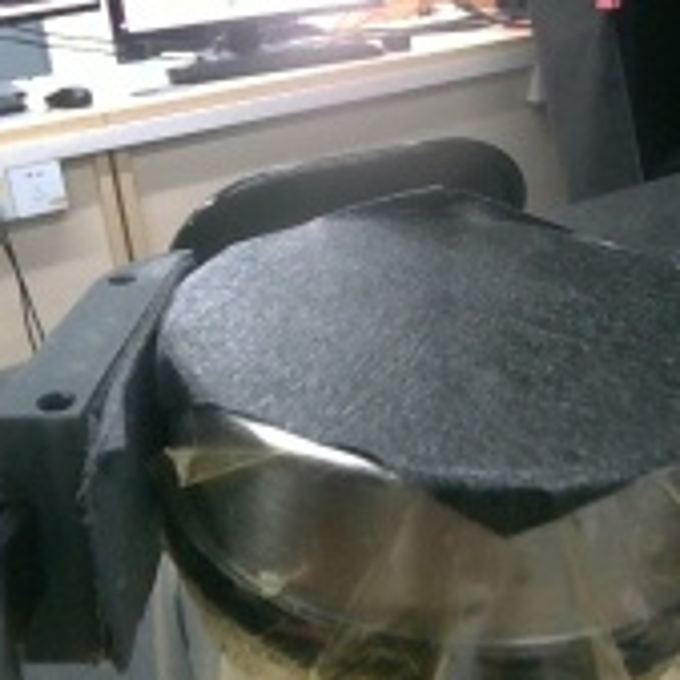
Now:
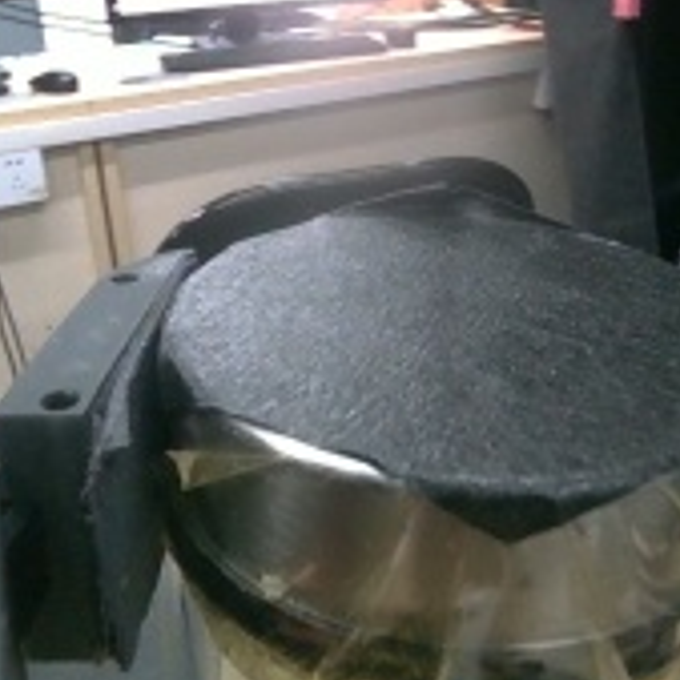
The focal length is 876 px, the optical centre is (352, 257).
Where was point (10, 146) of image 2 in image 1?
[29, 159]
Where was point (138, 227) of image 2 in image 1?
[153, 232]
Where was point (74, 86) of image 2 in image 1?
[88, 101]
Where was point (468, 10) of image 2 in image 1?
[461, 13]
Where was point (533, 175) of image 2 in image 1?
[527, 162]
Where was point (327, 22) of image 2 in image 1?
[326, 32]
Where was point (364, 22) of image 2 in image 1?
[361, 29]
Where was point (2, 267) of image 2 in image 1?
[28, 275]
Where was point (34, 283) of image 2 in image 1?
[57, 289]
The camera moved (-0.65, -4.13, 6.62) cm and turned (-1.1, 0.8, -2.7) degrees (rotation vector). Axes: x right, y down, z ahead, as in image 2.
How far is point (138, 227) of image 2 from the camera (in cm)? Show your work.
Match in image 1: (153, 232)
Lens distortion: small
With the camera's turn undone = (153, 232) rotated by (1.1, -0.8, 2.7) degrees = (142, 205)
Shift in y = 205 - 227 = -22 px
Pixels from centre = 205 - 257 = -52 px
Depth = (focal length * move down - pixels from centre * move ahead) / shift = (876 * (-4.13) - (-52) * 6.62) / (-22) = (-3617.88 - (-344.24)) / (-22) = -3273.64 / (-22) = 148.8 cm
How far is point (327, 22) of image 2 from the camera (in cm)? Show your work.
Match in image 1: (326, 32)
Lens distortion: small
With the camera's turn undone = (326, 32) rotated by (1.1, -0.8, 2.7) degrees = (325, 13)
Shift in y = 13 - 22 = -9 px, too small to triangulate
Depth ≈ 186.3 cm
